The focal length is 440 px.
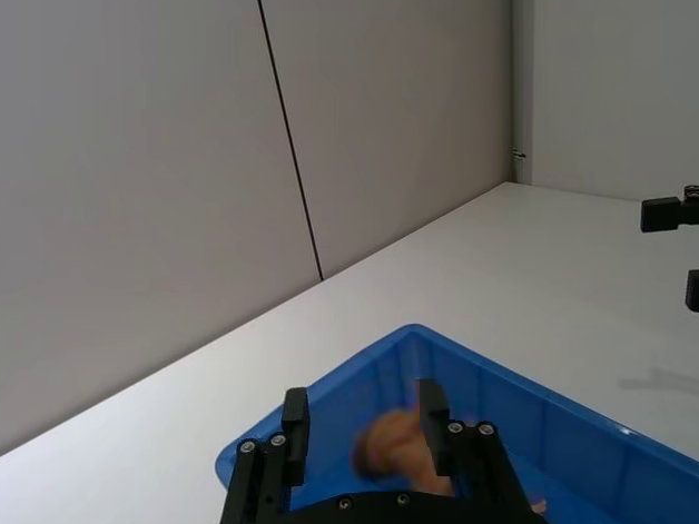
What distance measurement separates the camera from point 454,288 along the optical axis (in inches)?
20.24

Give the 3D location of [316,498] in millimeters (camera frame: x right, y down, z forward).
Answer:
(-22, 163, 302)

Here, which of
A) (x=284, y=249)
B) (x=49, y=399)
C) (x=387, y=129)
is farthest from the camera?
(x=387, y=129)

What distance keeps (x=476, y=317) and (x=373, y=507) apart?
352 mm

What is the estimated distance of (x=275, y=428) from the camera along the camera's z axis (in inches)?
10.86

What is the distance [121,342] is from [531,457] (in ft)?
1.244

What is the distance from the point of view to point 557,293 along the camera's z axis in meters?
0.474

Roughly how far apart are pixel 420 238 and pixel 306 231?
18.4 centimetres

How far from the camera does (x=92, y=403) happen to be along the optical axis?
42.9 centimetres

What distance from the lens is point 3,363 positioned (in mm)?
374

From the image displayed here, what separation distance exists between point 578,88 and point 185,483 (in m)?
0.700

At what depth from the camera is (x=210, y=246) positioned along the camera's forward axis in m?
0.472

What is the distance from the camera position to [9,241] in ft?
1.166

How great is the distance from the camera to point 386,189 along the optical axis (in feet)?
2.036

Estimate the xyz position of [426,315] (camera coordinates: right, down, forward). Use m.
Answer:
(0.084, 0.058, 0.478)

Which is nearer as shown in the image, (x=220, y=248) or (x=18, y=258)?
(x=18, y=258)

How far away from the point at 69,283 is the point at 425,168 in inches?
18.91

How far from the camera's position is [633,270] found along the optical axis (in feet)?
1.593

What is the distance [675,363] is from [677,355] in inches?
0.43

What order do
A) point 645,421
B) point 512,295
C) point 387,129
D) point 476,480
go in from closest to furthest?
point 476,480, point 645,421, point 512,295, point 387,129

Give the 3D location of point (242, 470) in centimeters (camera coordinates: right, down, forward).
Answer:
(-3.7, 7.1, 15.0)

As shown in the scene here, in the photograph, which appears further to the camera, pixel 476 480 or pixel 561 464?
pixel 561 464

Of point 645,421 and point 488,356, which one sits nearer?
point 645,421
